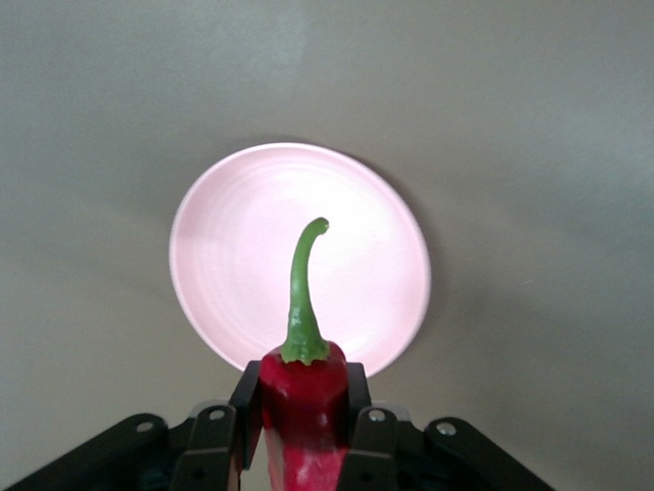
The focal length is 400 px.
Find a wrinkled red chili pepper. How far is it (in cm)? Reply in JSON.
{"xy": [302, 404], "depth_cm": 12.4}
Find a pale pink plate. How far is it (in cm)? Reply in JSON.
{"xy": [220, 246], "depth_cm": 32.0}
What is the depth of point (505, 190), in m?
0.275
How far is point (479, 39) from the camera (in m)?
0.249
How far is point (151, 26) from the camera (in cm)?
28.5
